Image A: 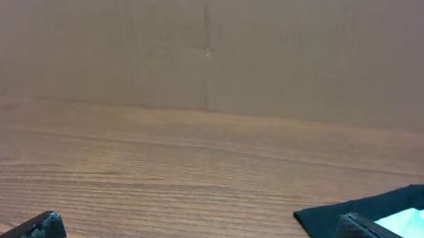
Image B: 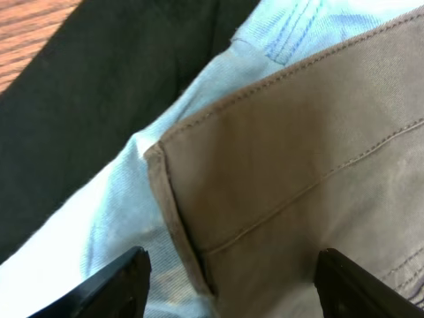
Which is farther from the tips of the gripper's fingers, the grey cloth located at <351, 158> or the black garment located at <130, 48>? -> The black garment
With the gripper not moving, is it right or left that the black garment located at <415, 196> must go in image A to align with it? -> Left
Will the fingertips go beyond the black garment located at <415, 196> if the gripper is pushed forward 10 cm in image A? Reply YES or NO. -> NO
